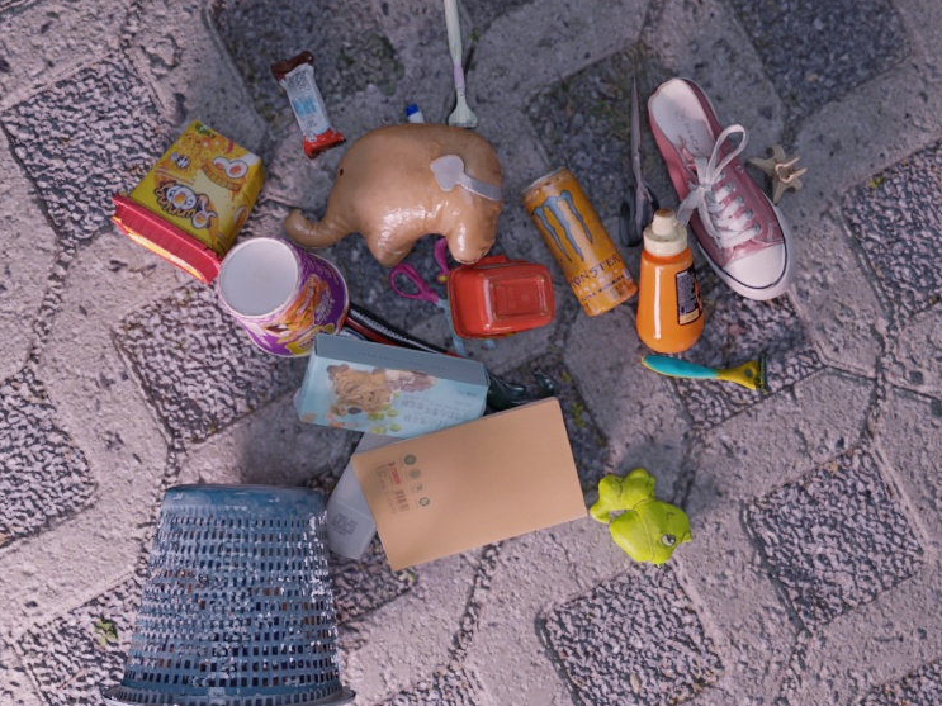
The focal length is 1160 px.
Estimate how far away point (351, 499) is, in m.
1.159
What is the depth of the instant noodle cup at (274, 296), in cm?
111.2
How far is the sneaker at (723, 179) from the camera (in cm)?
112.8
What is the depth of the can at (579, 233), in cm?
115.3
